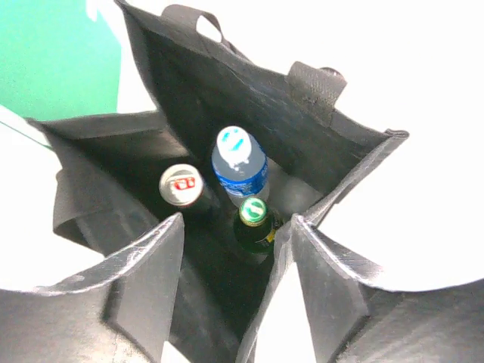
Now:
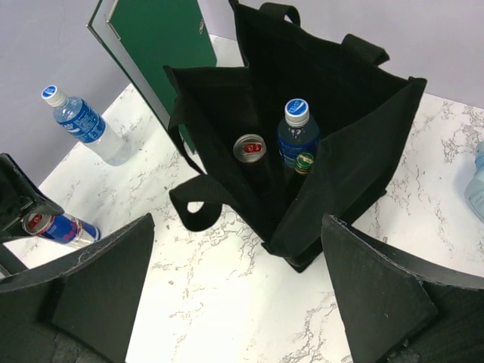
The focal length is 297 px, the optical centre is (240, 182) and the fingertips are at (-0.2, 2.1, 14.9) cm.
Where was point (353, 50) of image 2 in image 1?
[304, 86]
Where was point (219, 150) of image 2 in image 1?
[137, 225]
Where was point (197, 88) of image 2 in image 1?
[87, 139]
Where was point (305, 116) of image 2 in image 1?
[245, 150]
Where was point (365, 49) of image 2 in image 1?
[322, 86]
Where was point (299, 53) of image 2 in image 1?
[227, 74]
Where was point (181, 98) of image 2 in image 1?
[65, 173]
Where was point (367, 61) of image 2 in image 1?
[326, 102]
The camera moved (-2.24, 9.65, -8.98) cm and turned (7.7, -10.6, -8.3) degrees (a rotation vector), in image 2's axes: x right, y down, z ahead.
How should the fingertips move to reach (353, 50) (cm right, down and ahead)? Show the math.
In image 1: (304, 86)
Lens distortion: small
With the camera's turn undone = (304, 86) rotated by (-7.7, 10.6, 8.3) degrees = (372, 138)
Parallax in y = 138 − 50 = 88 px
Pixels from centre = 138 − 182 = -44 px
Depth = (focal length × move down − pixels from centre × move ahead) ÷ parallax = (297 × 9.65 − (-44) × (-8.98)) ÷ 88 = (2866.05 − 395.12) ÷ 88 = 2470.93 ÷ 88 = 28.1 cm
Right of the camera ≈ 10.8 cm
Down from the camera ≈ -12.7 cm
From the fingertips = (right, down, depth) − fingertips = (10.8, -12.7, 28.1) − (-0.2, 2.1, 14.9) = (11.0, -14.8, 13.2) cm
Would closing now pinch that exact spot? no
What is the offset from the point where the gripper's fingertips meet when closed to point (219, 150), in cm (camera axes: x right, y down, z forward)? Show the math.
In image 1: (137, 225)
Lens distortion: small
With the camera's turn undone = (137, 225) rotated by (-7.7, 10.6, 8.3) degrees = (186, 252)
Parallax in y = 252 − 150 = 102 px
Pixels from centre = 252 − 182 = 70 px
Depth = (focal length × move down − pixels from centre × move ahead) ÷ parallax = (297 × 9.65 − 70 × (-8.98)) ÷ 102 = (2866.05 − (-628.6)) ÷ 102 = 3494.65 ÷ 102 = 34.3 cm
Right of the camera = (x − centre x) × depth ÷ focal length = (219 − 240) × 34.3 ÷ 297 = -2.4 cm
Down from the camera = (y − centre y) × depth ÷ focal length = (150 − 182) × 34.3 ÷ 297 = -3.7 cm
From the fingertips = (right, down, depth) − fingertips = (-2.4, -3.7, 34.3) − (-0.2, 2.1, 14.9) = (-2.2, -5.8, 19.4) cm
Would closing now pinch that exact spot? no
